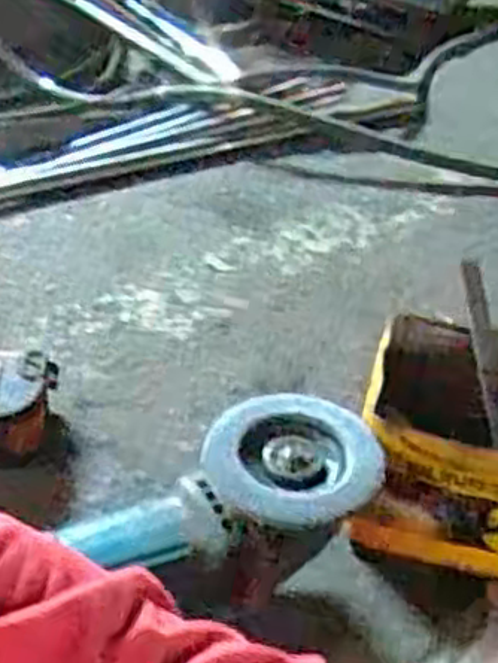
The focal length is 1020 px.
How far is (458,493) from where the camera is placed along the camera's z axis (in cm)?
53.7

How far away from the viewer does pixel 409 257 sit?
0.823 metres

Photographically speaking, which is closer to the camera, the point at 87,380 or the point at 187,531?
the point at 187,531

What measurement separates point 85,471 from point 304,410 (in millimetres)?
156

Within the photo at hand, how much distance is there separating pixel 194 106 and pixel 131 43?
0.635 feet

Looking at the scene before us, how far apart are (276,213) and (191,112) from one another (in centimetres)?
18.0

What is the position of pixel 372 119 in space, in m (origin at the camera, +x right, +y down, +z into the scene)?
(0.123, -0.212, 1.016)

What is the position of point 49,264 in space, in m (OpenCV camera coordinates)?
(-0.157, -0.053, 0.806)

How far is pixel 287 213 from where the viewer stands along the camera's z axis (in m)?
0.886

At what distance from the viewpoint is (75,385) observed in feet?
2.246

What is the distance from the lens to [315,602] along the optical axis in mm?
558

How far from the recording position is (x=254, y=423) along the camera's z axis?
0.542 meters

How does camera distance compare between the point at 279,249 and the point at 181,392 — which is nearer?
the point at 181,392

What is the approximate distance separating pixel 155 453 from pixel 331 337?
0.175m

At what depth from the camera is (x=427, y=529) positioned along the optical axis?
557 millimetres

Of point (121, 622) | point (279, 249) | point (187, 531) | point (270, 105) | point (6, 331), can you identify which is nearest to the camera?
point (121, 622)

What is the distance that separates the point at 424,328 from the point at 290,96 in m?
0.462

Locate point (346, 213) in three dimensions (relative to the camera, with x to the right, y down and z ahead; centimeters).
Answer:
(8.6, -10.3, 88.8)

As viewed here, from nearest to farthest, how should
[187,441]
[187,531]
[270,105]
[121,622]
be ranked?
[121,622]
[187,531]
[187,441]
[270,105]

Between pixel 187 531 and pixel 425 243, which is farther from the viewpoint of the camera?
pixel 425 243

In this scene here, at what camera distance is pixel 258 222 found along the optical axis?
87.7 centimetres

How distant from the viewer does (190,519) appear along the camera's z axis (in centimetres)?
52.1

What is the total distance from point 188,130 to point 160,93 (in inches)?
2.45
